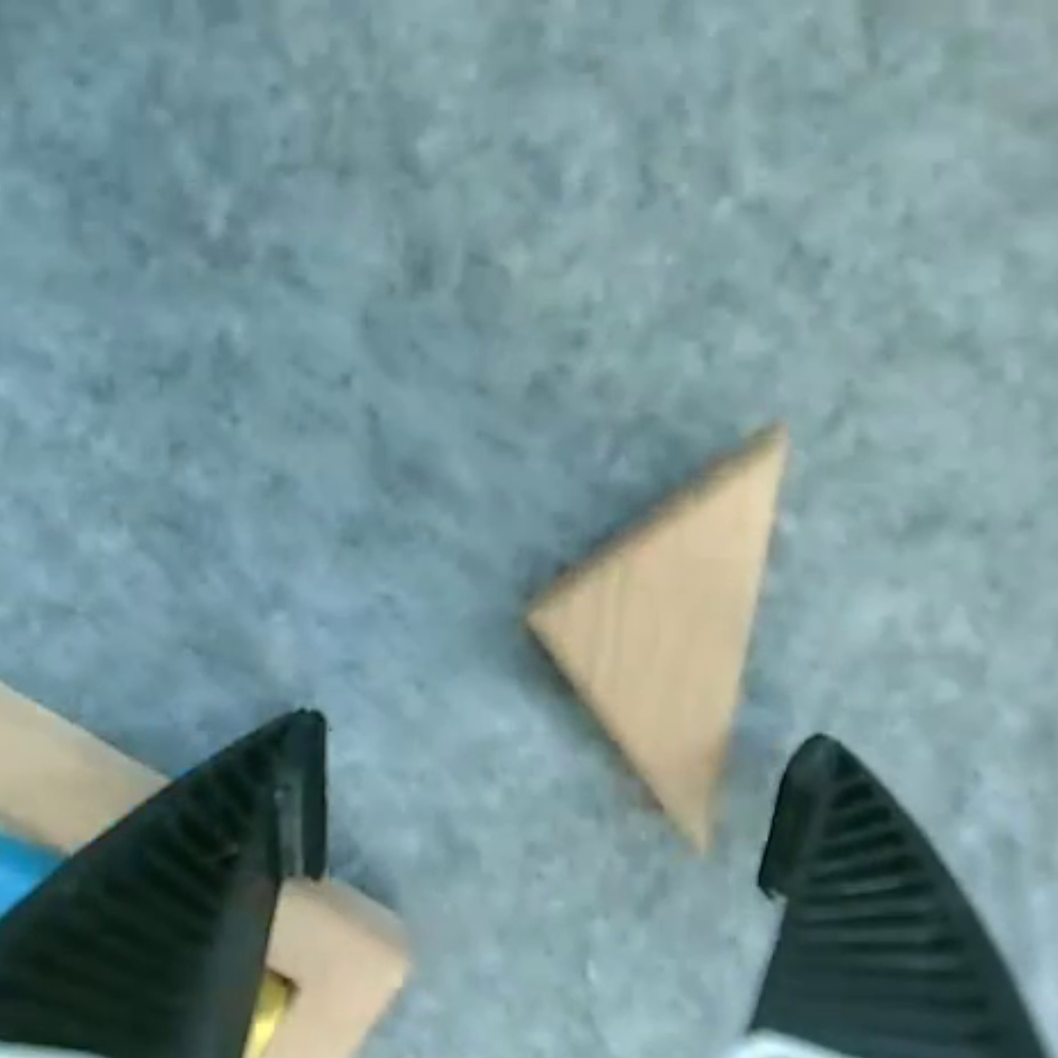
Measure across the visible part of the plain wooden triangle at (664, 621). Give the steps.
Real size ≈ 2.3 cm
Edge pixels: (536, 597), (747, 638)
Apparent size = √((747 - 536)² + (638 - 597)²) = 215 px
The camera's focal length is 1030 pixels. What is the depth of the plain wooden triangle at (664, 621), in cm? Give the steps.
Distance = focal length · real size / apparent size = 1030 · 2.3 / 215 = 11.0 cm
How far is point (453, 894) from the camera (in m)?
0.12
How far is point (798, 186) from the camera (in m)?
0.12
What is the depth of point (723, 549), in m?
0.11
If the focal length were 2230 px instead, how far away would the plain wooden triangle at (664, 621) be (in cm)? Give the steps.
Distance = focal length · real size / apparent size = 2230 · 2.3 / 215 = 23.9 cm
